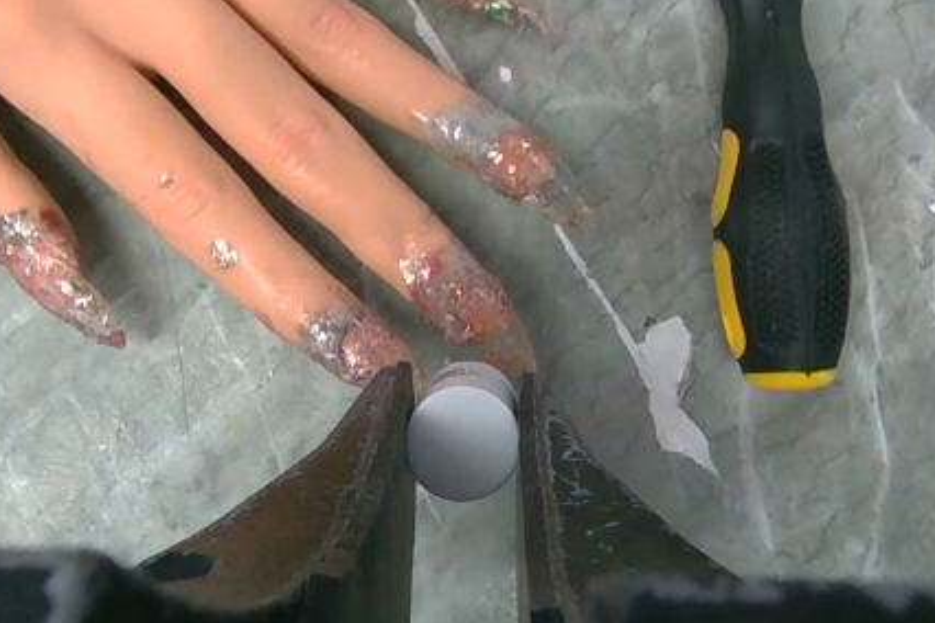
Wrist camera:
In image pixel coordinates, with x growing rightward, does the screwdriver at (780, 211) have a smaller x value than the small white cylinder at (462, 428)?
no
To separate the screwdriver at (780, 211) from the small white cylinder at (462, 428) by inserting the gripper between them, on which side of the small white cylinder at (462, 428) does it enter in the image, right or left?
right
